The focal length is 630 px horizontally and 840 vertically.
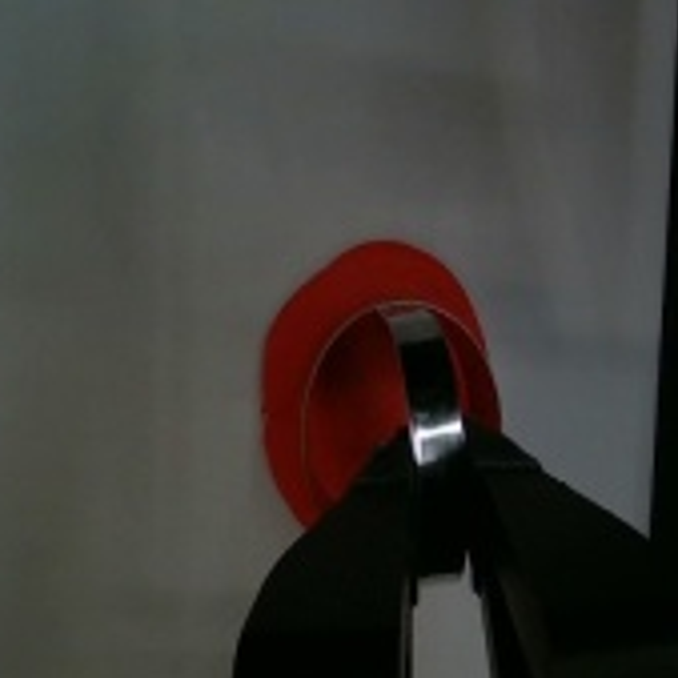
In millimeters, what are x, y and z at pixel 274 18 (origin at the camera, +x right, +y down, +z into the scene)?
(-22, -83, 225)

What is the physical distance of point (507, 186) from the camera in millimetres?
228

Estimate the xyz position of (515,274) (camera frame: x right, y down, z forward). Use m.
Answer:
(0.066, -0.018, 0.229)

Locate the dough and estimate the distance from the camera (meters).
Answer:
(343, 371), 0.227 meters

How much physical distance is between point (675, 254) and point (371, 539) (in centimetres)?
19.1

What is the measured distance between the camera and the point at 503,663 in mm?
107

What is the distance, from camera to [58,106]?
0.225 meters

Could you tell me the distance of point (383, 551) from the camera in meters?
0.089

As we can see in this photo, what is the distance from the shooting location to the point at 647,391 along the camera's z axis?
0.231m

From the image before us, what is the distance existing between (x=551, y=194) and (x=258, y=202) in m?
0.107

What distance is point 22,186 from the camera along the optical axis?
0.226 metres

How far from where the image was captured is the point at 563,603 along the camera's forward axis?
73 mm

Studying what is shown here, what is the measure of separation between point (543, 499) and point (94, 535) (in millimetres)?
180

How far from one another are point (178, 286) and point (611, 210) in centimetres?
16.0

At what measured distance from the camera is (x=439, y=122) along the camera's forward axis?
22.7 cm
